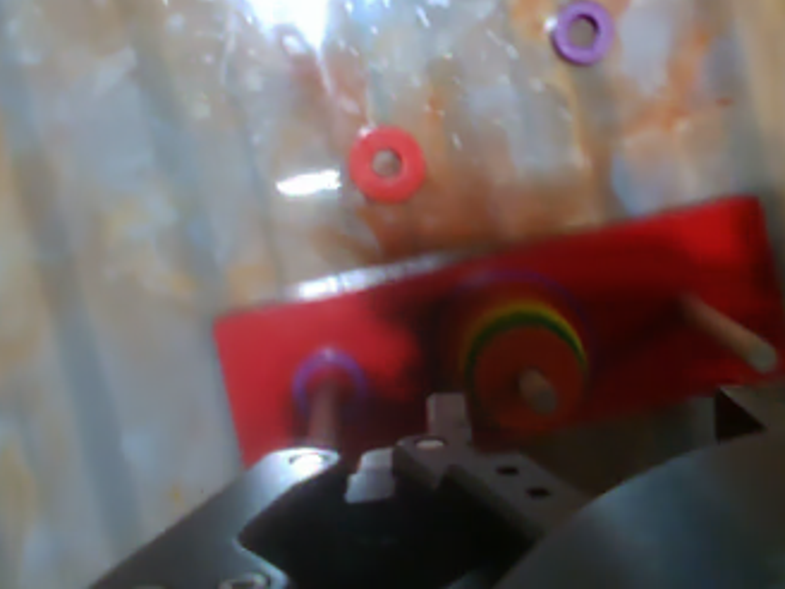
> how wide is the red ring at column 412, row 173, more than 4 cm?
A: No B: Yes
A
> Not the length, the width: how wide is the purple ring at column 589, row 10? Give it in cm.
2.0 cm
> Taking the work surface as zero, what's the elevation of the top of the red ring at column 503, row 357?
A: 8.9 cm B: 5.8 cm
B
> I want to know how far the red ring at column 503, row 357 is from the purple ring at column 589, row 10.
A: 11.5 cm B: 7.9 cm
A
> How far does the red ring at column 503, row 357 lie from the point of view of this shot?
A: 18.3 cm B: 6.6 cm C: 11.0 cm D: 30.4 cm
D
